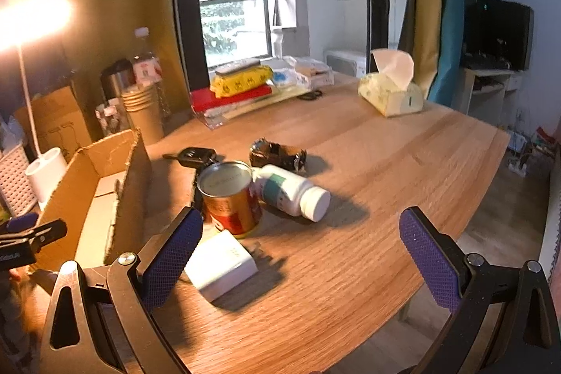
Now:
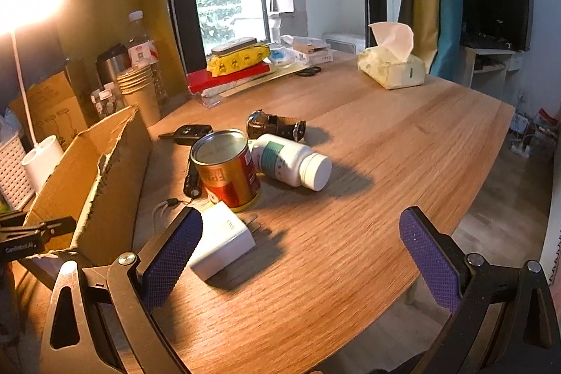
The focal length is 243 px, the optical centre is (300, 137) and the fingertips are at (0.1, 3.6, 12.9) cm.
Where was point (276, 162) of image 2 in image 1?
[278, 194]
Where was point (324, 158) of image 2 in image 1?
[323, 192]
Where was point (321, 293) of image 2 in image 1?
[318, 316]
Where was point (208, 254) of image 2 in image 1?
[215, 279]
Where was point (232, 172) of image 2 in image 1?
[237, 204]
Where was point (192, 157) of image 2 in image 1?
[198, 185]
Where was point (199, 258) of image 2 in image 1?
[206, 283]
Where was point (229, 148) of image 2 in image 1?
[235, 180]
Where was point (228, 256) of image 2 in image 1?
[233, 280]
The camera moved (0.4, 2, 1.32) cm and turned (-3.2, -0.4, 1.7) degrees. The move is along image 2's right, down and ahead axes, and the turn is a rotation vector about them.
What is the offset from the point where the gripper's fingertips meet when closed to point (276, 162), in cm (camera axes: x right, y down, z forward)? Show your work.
Same point in image 1: (278, 194)
Lens distortion: too large to triangulate
Depth by eye ≈ 22.6 cm
Right of the camera = (x - centre x) * depth / focal length = (276 - 300) * 22.6 / 243 = -2.2 cm
Down from the camera = (y - centre y) * depth / focal length = (162 - 137) * 22.6 / 243 = 2.3 cm
From the fingertips = (right, down, depth) - fingertips = (-2.2, 2.3, 22.6) - (0.1, 3.6, 12.9) = (-2.3, -1.3, 9.7) cm
Between the fingers? no
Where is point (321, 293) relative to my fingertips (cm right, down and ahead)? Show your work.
Same point in image 1: (318, 316)
Lens distortion: too large to triangulate
Depth by eye ≈ 14.6 cm
Right of the camera ≈ 1.5 cm
Down from the camera ≈ 11.1 cm
From the fingertips = (right, down, depth) - fingertips = (1.5, 11.1, 14.6) - (0.1, 3.6, 12.9) = (1.4, 7.5, 1.7) cm
Between the fingers? no
